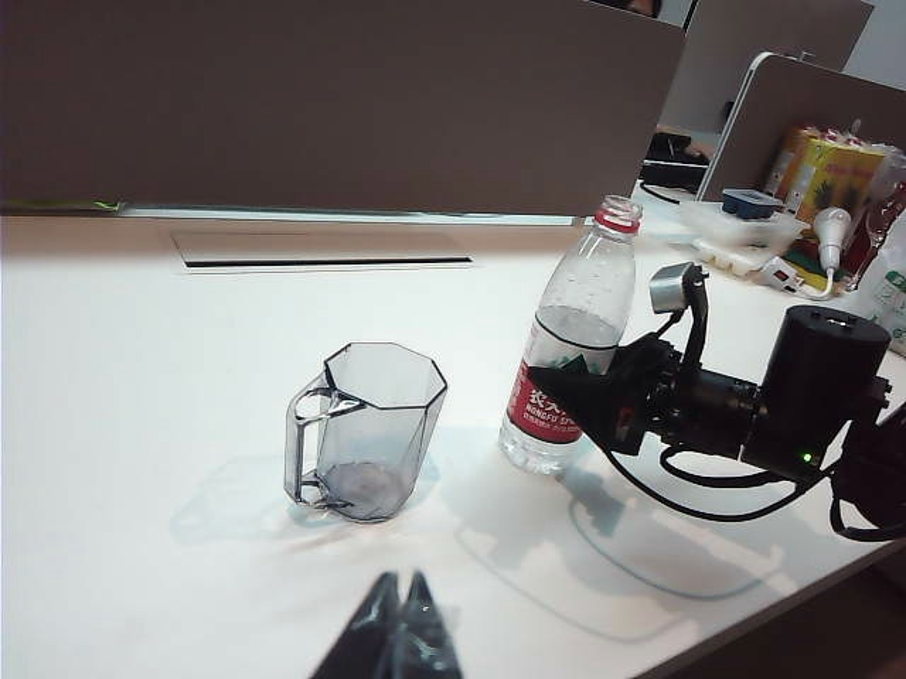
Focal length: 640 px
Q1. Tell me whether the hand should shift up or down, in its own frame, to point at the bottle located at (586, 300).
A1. Down.

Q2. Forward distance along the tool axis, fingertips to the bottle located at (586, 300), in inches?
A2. Approx. 14.1 in.

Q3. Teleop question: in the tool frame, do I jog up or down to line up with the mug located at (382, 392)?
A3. Down.

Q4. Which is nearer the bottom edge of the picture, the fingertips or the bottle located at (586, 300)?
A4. The fingertips.

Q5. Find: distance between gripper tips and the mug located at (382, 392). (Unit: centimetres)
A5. Approx. 36.9 cm.

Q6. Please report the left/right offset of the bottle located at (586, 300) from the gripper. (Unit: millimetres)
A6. 94 mm right.

